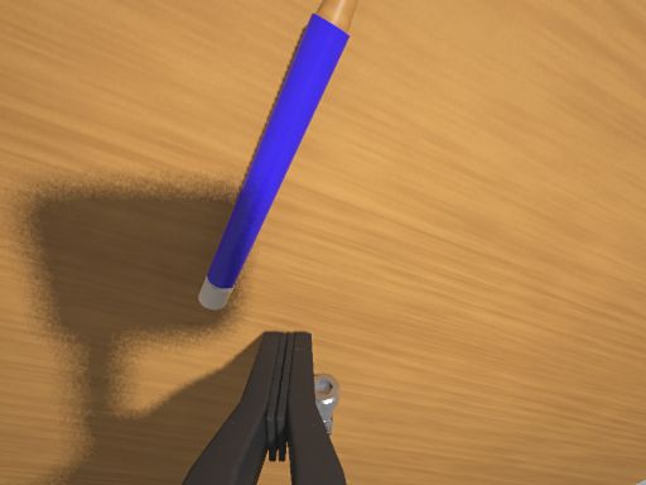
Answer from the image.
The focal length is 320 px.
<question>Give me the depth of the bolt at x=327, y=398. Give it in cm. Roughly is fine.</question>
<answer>12 cm.</answer>
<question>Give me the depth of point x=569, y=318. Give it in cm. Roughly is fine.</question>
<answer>12 cm.</answer>
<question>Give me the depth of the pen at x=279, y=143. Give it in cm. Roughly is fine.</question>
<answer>7 cm.</answer>
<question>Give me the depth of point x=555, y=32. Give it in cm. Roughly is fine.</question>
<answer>7 cm.</answer>
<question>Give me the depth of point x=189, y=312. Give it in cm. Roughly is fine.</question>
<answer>11 cm.</answer>
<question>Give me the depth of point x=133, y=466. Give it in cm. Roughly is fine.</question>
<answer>16 cm.</answer>
